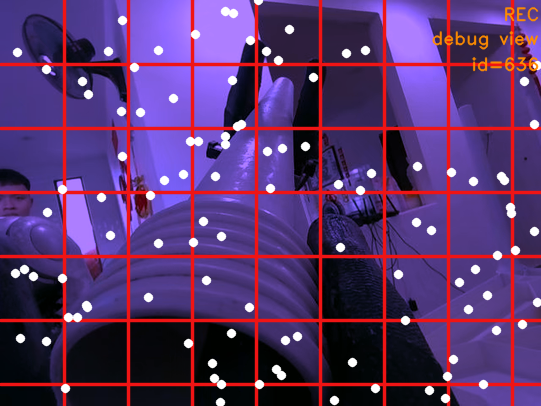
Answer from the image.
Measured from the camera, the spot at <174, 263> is 6.8 cm away.
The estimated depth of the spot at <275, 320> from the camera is 6.2 cm.
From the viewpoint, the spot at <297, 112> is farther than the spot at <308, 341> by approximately 18.6 cm.
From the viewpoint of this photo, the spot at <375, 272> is 6.9 cm away.
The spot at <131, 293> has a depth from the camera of 6.4 cm.
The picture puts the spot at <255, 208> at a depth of 7.1 cm.
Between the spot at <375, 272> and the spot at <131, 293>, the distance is 4.8 cm.
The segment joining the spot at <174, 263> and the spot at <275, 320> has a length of 2.3 cm.
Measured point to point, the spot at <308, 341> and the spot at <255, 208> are 2.8 cm apart.
